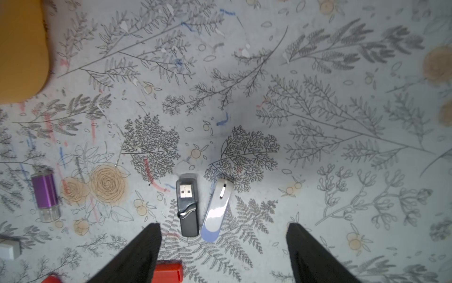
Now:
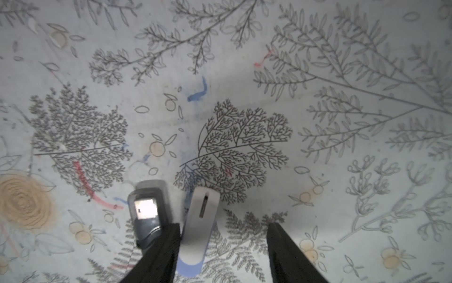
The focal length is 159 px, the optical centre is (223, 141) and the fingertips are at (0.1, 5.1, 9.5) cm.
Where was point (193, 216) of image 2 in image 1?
[215, 197]
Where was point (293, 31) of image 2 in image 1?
[279, 88]
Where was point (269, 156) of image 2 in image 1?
[265, 161]
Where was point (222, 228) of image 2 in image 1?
[234, 209]
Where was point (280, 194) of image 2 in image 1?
[273, 187]
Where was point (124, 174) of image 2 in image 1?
[173, 168]
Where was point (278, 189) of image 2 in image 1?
[271, 183]
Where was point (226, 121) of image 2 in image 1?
[238, 138]
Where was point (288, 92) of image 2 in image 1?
[277, 122]
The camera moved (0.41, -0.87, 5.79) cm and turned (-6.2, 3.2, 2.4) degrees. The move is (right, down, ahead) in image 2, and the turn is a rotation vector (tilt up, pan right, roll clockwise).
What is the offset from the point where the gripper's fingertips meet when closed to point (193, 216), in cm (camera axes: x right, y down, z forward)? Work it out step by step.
Match in image 1: (215, 197)
Lens distortion: small
Without the rotation = (215, 197) rotated by (6.2, -3.2, -2.4) degrees = (208, 179)
Disparity in y = 179 - 216 = -37 px
Pixels from centre = 179 - 141 = 38 px
Depth = (focal length * move down - pixels from centre * move ahead) / disparity = (159 * (-0.87) - 38 * 5.79) / (-37) = (-138.33 - 220.02) / (-37) = -358.35 / (-37) = 9.7 cm
Right of the camera ~ -1.9 cm
Down from the camera ~ 4.3 cm
Offset = (right, down, depth) - fingertips = (-1.9, 4.3, 9.7) - (0.1, 5.1, 9.5) = (-2.0, -0.8, 0.2) cm
Between the fingers? yes
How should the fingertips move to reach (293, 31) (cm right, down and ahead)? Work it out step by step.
Match in image 1: (279, 88)
Lens distortion: small
Without the rotation = (279, 88) rotated by (6.2, -3.2, -2.4) degrees = (269, 67)
Disparity in y = 67 - 31 = 36 px
Pixels from centre = 67 - 141 = -74 px
Depth = (focal length * move down - pixels from centre * move ahead) / disparity = (159 * (-0.87) - (-74) * 5.79) / 36 = (-138.33 - (-428.46)) / 36 = 290.13 / 36 = 8.1 cm
Right of the camera ~ 3.6 cm
Down from the camera ~ -5.2 cm
Offset = (right, down, depth) - fingertips = (3.6, -5.2, 8.1) - (0.1, 5.1, 9.5) = (3.5, -10.3, -1.4) cm
Between the fingers? no
